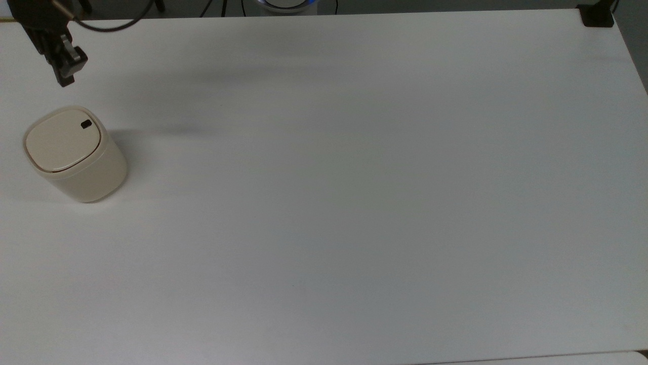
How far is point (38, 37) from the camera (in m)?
0.630
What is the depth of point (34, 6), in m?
0.559
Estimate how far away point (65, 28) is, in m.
0.604
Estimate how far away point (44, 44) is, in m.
0.625
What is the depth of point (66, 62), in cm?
62.2
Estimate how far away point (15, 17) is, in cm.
57.7
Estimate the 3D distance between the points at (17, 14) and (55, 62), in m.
0.092
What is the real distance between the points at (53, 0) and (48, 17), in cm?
2.4
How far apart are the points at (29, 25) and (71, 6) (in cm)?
5.8
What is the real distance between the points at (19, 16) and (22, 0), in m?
0.029
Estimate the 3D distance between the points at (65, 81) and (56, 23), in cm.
12.3
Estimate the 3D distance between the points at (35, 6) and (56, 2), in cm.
2.5
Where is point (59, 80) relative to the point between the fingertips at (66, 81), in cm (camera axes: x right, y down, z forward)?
0.1, 0.2, -1.8
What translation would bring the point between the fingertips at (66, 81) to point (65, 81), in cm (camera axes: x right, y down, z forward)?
0.8, 0.5, -1.7
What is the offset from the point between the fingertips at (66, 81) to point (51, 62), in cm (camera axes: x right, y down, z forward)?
0.1, -1.9, -4.0
